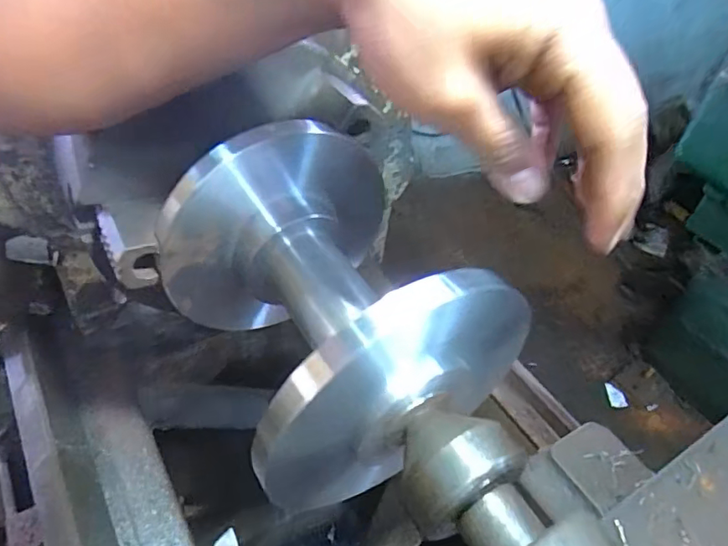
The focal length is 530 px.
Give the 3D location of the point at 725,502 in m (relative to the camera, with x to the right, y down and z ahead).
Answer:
(0.272, 0.172, 0.401)

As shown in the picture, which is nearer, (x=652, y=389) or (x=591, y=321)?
(x=652, y=389)

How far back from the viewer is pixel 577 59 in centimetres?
17.3

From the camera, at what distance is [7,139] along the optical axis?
0.400 m

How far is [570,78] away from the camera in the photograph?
0.579 ft

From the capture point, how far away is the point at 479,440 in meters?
0.236

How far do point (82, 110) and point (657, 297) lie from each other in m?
2.010

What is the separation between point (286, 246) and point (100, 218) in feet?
0.371

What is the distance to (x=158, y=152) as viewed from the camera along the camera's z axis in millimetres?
333

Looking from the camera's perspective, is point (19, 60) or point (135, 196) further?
point (135, 196)

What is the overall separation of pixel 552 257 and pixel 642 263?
0.412 metres

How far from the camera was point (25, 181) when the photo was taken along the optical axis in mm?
430

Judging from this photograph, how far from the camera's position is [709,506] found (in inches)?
15.67

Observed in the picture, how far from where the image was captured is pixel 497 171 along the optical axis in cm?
21.1

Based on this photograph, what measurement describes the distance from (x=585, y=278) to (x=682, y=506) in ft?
5.729

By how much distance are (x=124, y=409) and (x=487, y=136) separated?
478mm

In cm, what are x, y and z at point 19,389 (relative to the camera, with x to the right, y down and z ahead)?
(-32.2, 10.9, 49.8)

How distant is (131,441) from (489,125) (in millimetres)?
464

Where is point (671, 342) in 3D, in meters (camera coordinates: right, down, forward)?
(0.952, 0.214, 1.653)

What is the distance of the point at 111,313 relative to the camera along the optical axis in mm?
564

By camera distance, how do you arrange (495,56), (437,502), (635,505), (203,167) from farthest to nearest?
1. (635,505)
2. (203,167)
3. (437,502)
4. (495,56)

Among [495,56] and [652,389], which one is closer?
[495,56]

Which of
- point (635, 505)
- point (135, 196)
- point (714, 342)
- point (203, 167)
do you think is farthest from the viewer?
point (714, 342)
